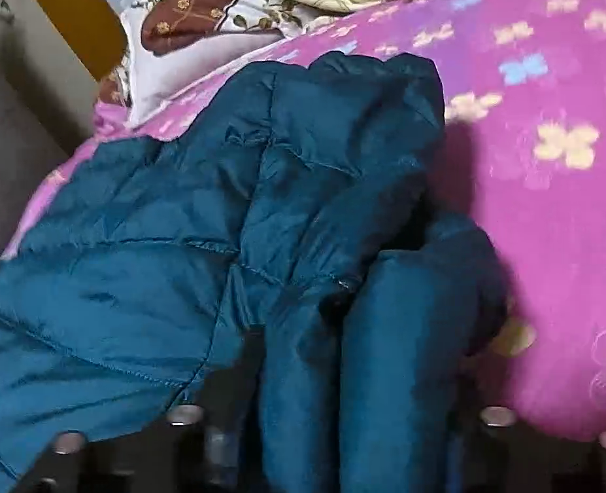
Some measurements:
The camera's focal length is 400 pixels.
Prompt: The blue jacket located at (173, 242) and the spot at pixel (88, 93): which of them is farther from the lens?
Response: the spot at pixel (88, 93)

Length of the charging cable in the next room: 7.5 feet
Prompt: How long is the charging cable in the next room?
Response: The charging cable in the next room is 7.5 feet long.

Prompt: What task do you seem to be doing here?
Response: Handling or folding a padded jacket

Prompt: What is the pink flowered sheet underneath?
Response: A teal quilted garment

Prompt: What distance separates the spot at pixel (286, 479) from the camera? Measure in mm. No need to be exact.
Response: 80 mm

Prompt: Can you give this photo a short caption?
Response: Puffy teal jacket on a floral bed

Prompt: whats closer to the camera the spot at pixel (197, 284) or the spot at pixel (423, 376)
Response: the spot at pixel (423, 376)

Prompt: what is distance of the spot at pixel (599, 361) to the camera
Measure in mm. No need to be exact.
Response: 103 mm

